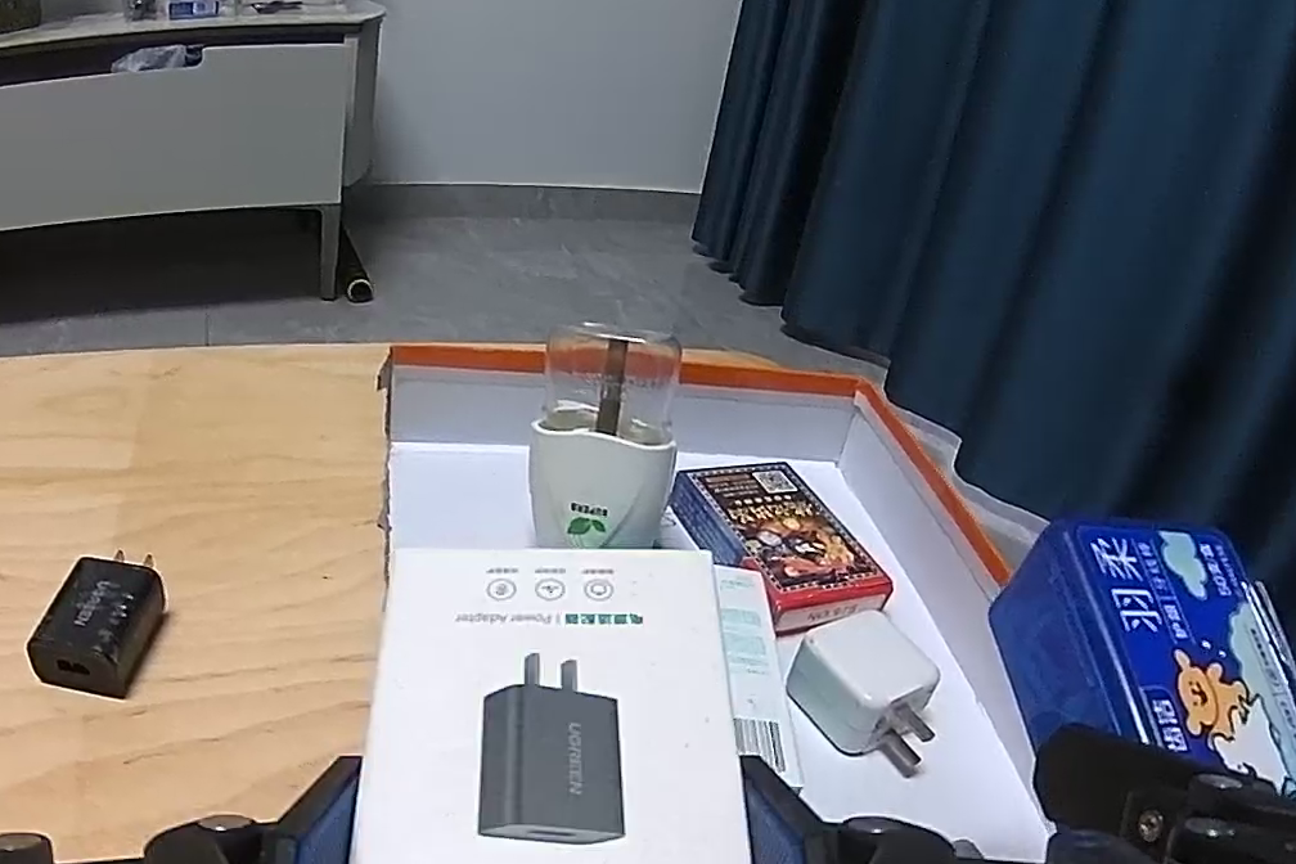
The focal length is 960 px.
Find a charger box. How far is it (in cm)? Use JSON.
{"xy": [556, 763], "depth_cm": 13.7}
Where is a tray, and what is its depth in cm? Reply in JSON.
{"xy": [927, 466], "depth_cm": 38.9}
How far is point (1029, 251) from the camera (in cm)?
107.8
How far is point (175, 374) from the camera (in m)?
0.45
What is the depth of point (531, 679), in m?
0.15
